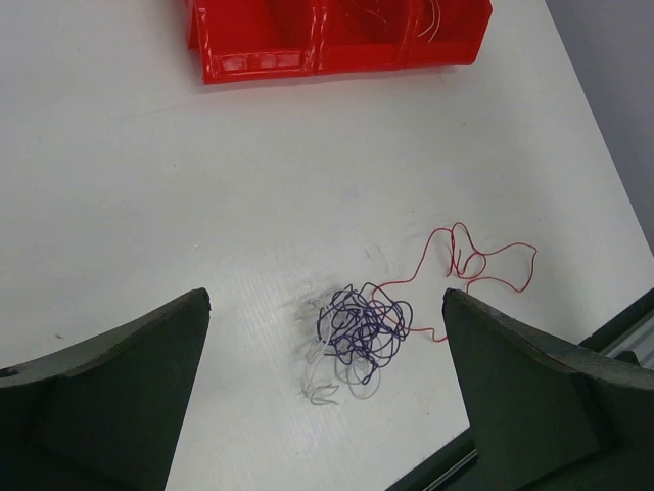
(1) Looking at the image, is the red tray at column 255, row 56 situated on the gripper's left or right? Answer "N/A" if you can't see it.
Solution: Left.
